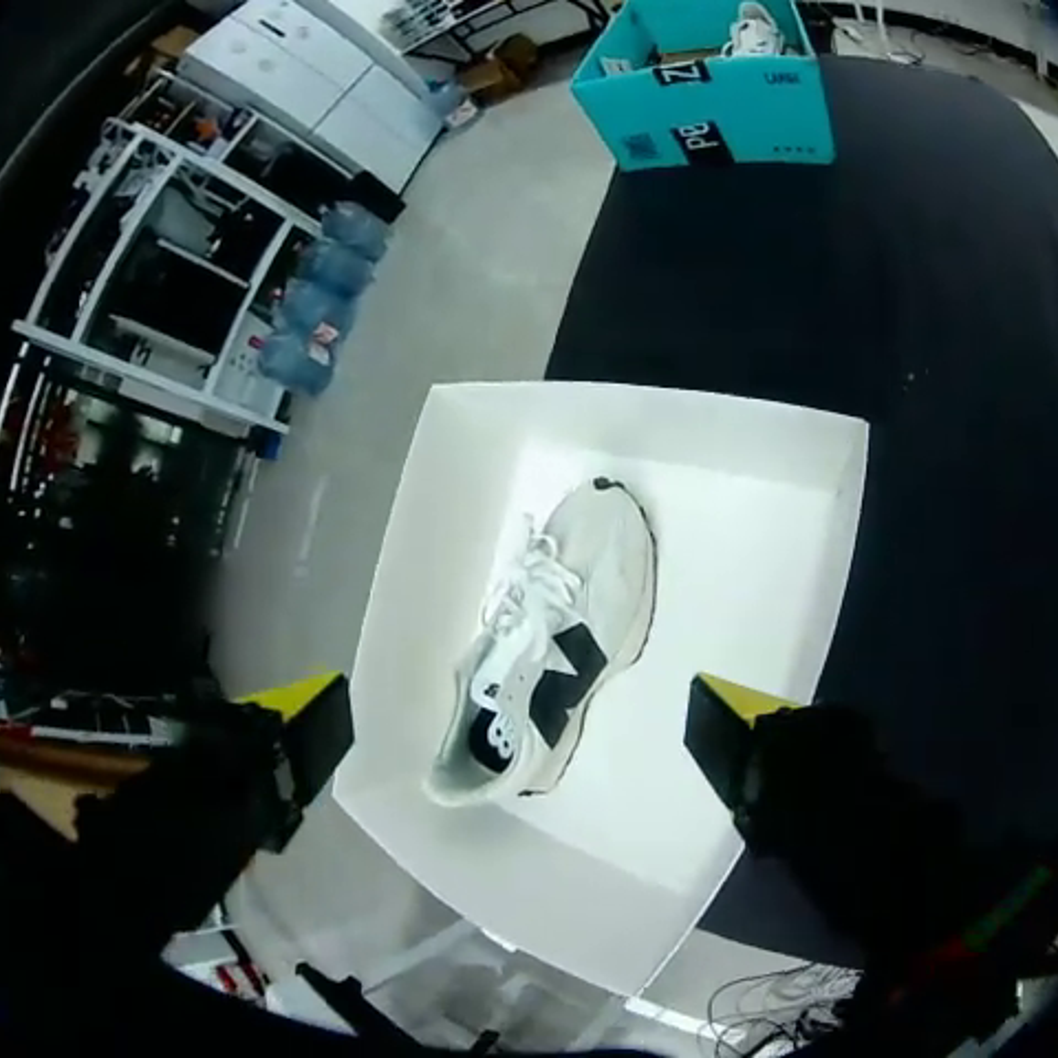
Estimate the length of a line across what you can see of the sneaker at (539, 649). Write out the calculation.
True span ≈ 11.0 cm
Edges: (482, 614), (600, 687)
Span in the image = √((600 - 482)² + (687 - 614)²) = 139 px
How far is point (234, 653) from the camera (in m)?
2.367
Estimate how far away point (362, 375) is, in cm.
208.5
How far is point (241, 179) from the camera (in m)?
1.660
